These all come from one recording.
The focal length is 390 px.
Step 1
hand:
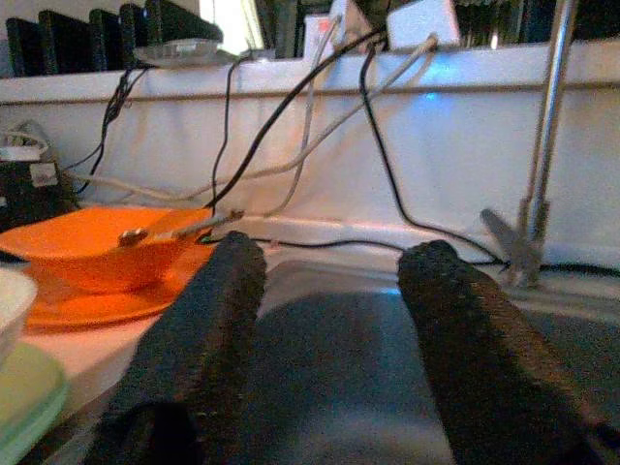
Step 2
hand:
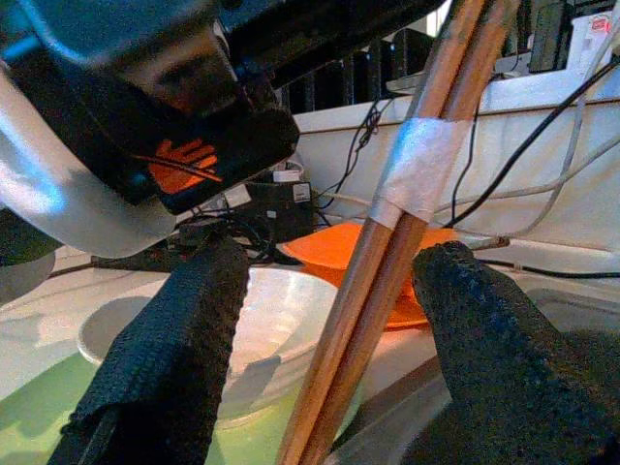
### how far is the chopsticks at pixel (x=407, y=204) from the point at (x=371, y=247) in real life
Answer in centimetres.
It comes to 1.2 cm.

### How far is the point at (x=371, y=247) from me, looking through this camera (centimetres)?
Depth: 8.8 cm.

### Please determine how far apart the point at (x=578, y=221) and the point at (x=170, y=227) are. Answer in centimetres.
They're about 50.0 cm apart.

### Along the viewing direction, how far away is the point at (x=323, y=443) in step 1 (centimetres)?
Roughly 40.1 cm.

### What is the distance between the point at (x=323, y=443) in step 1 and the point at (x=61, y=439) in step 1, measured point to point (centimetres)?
I'd say 27.3 cm.

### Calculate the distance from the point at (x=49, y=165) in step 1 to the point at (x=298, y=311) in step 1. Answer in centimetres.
Just about 49.8 cm.

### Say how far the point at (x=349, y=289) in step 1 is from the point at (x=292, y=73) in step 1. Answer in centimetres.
Approximately 26.4 cm.

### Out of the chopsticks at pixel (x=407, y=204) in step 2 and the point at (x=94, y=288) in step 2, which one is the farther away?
That's the point at (x=94, y=288) in step 2.

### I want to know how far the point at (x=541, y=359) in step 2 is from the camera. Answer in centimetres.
Estimated at 6.0 cm.

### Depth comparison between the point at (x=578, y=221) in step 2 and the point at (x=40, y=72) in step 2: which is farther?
It's the point at (x=578, y=221) in step 2.

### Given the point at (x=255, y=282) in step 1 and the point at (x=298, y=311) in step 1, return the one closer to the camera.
The point at (x=255, y=282) in step 1.

